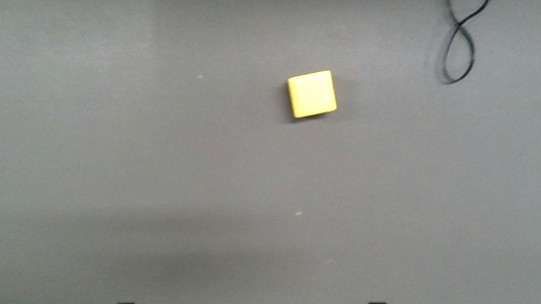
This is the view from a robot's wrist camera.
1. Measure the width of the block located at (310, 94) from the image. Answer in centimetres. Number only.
5.8
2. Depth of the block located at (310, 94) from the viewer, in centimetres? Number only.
48.5
